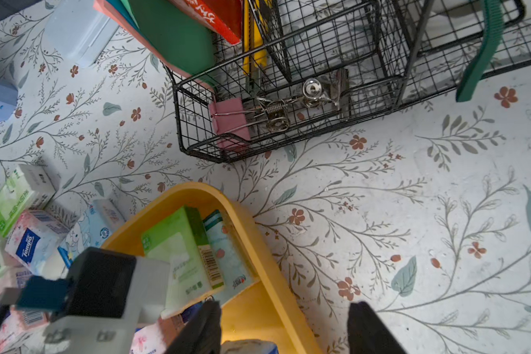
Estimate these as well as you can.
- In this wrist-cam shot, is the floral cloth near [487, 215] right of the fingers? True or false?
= True.
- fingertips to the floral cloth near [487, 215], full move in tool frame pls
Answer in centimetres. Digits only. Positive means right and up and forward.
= 16.9, -5.0, 12.3
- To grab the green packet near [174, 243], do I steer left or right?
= left
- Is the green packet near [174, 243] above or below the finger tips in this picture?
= Above.
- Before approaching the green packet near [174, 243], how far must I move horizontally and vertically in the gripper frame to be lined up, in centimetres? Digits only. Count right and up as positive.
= -10.1, -7.5
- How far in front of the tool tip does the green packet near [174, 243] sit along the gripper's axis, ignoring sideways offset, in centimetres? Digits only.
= 11.7
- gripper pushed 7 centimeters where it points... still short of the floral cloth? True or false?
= True.
